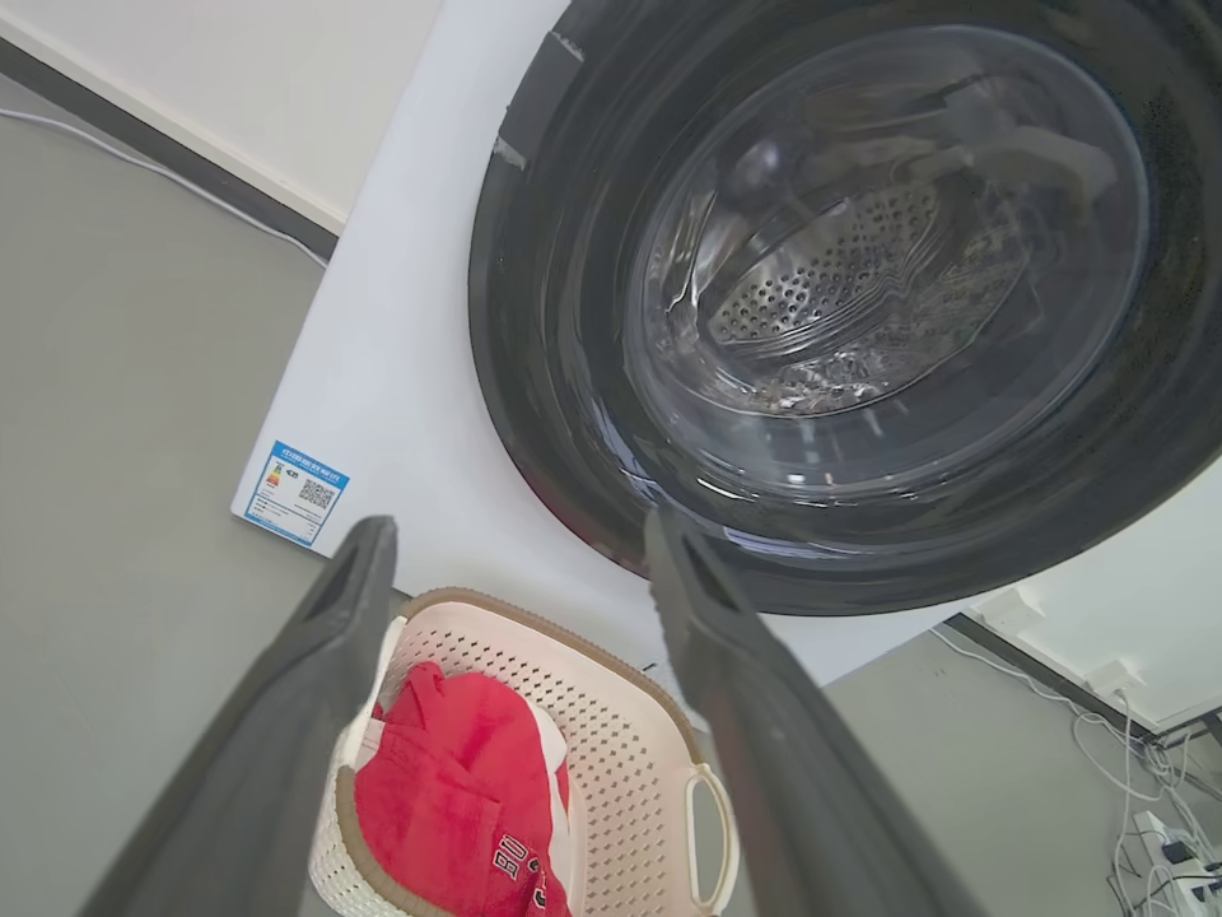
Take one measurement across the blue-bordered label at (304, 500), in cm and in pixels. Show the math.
Real size ≈ 6.9 cm
Edges: (260, 478), (328, 512)
Apparent size = √((328 - 260)² + (512 - 478)²) = 76 px
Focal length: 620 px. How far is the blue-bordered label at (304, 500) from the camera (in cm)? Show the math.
Distance = focal length · real size / apparent size = 620 · 6.9 / 76 = 56.3 cm
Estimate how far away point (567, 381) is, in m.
0.428
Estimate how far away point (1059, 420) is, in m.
0.396
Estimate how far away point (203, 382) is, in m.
0.727
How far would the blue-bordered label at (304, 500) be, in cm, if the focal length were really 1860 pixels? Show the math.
Distance = focal length · real size / apparent size = 1860 · 6.9 / 76 = 168.9 cm
